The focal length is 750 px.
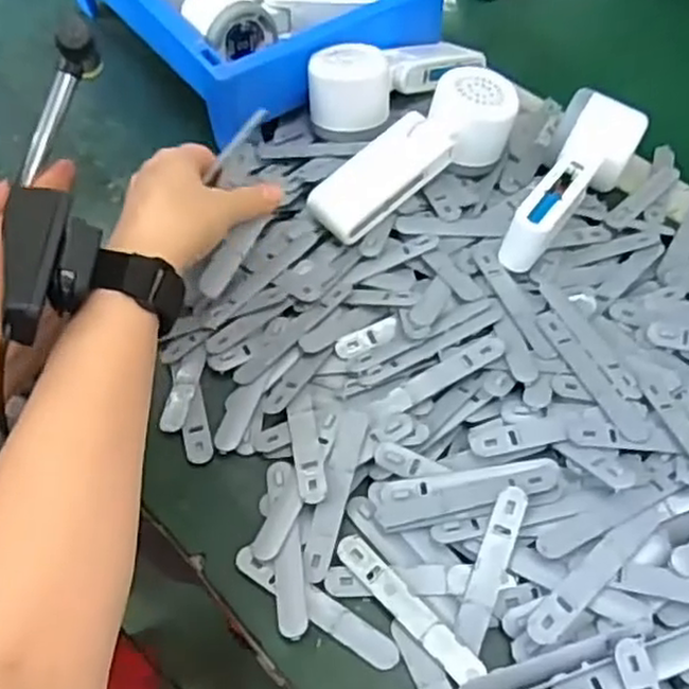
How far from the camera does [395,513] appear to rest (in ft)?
1.292

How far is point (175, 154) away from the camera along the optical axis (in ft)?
1.441

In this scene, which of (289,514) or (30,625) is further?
(289,514)

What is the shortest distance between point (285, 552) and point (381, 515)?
53 mm

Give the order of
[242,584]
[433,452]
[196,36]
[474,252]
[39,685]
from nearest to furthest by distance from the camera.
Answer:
[39,685], [242,584], [433,452], [474,252], [196,36]

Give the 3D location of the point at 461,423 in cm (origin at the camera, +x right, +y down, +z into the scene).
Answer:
(6.7, 4.5, 42.6)

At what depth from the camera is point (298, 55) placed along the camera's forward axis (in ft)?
1.805

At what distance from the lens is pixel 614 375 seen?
1.374ft

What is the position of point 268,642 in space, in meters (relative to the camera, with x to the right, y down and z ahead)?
(-0.037, 0.147, 0.364)

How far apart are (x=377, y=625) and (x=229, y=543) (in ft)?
0.296

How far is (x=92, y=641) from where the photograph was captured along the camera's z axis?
1.037ft

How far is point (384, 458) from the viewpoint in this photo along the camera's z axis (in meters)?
0.406

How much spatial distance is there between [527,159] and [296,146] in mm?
173

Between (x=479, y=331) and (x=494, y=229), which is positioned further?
(x=494, y=229)

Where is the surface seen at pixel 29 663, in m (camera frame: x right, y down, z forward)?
(-0.122, 0.123, 0.287)

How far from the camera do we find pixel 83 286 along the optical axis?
34.9 cm

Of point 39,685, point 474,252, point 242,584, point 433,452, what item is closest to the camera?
point 39,685

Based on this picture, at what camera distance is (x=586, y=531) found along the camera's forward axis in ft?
1.214

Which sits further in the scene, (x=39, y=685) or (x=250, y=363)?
(x=250, y=363)

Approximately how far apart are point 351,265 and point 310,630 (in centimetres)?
23.3

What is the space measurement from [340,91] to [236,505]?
304mm

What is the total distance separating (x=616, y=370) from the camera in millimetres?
422

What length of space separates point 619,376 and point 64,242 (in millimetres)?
297
